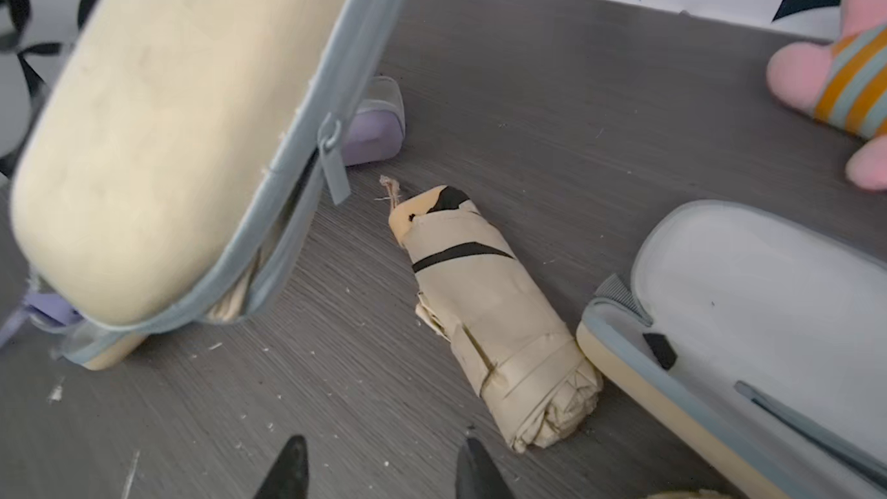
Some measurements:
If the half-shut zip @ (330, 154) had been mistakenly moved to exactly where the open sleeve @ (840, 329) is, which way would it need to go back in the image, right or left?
left
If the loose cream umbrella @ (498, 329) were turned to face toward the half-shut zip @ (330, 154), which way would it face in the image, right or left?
left
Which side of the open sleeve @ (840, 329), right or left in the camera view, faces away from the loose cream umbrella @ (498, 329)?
right
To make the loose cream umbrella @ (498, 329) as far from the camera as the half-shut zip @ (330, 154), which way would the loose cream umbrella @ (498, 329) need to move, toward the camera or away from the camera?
toward the camera
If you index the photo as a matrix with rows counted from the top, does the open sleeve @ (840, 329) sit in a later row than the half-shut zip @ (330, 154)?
yes
